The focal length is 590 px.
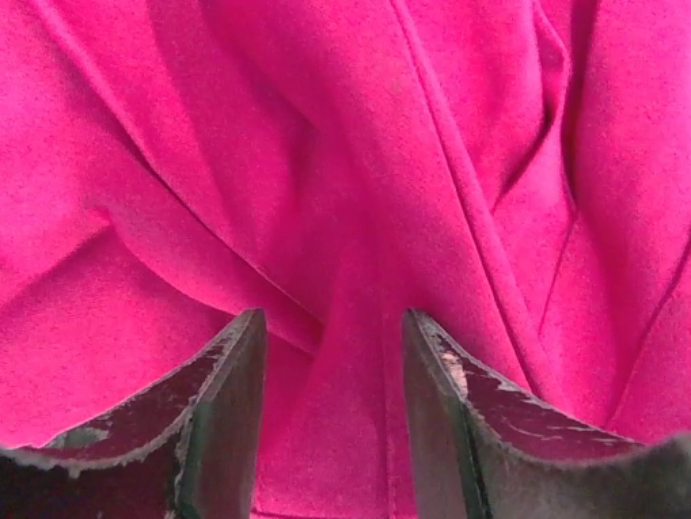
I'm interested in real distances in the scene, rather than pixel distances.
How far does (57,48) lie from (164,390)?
9.8 centimetres

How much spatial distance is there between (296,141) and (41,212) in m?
0.07

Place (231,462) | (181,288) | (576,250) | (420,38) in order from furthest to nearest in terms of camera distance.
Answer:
(576,250), (181,288), (420,38), (231,462)

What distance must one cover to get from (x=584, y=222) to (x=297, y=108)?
106 mm

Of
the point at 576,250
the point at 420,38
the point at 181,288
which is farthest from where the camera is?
the point at 576,250

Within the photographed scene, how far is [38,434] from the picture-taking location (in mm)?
173

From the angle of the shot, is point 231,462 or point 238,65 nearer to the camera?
point 231,462

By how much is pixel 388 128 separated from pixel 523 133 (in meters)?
0.05

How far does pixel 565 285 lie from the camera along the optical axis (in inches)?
7.88

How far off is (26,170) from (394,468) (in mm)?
127

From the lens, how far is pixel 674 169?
18.5cm

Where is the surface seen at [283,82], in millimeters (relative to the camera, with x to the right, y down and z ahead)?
(-17, -47, 156)

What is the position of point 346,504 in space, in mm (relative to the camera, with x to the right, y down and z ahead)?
(0, 70, 169)

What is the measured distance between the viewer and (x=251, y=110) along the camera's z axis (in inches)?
6.30

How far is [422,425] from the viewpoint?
10.8 centimetres

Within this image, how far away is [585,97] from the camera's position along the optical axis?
0.611ft

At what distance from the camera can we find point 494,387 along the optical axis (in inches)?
3.69

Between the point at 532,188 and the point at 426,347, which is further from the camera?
the point at 532,188

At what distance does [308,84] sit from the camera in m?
0.15

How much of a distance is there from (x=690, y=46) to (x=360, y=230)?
120mm

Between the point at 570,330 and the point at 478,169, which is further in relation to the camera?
the point at 570,330

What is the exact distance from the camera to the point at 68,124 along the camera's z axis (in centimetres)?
14.9

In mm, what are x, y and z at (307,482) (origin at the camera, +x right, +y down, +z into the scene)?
(-11, 63, 168)
